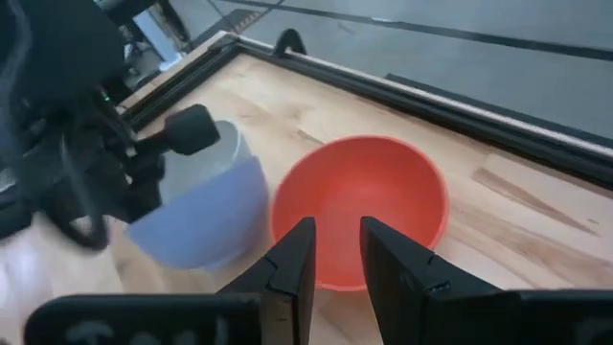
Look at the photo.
<question>How far sideways must you move the gripper to be aligned with the red bowl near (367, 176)? Answer in mm. No need to be exact. Return JSON. Positive means right.</question>
<answer>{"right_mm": 52}</answer>
<question>Is the fingertip distance to the black frame rail shorter than 100 mm? Return JSON.</question>
<answer>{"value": false}</answer>
<question>Is the gripper going to be short of the red bowl even after moving 100 mm in the direction it points? Return JSON.</question>
<answer>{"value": true}</answer>
